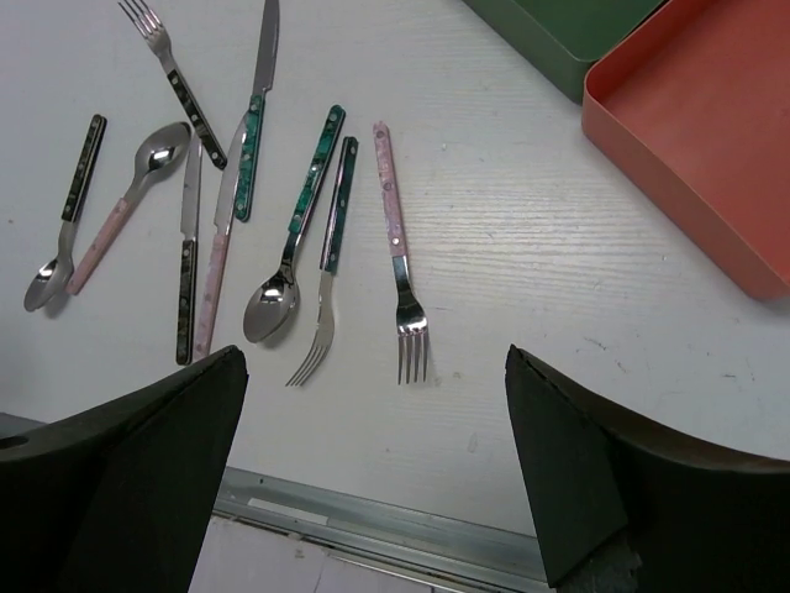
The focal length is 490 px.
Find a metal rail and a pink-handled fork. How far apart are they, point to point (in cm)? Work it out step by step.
Metal rail: pixel (370, 519), depth ≈ 38.0 cm
Pink-handled fork: pixel (395, 235), depth ≈ 38.8 cm
Gap across the image ≈ 22.6 cm
Depth gap = 38.8 − 38.0 = 0.8 cm
Distance = √(gap across the image² + depth gap²) = √(22.6² + 0.8²) = 22.6 cm
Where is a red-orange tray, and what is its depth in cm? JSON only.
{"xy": [704, 124], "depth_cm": 32.8}
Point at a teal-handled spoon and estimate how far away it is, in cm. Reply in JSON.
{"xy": [294, 229], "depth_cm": 40.9}
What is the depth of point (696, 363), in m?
0.32
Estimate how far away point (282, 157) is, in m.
0.43
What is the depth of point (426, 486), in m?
0.37
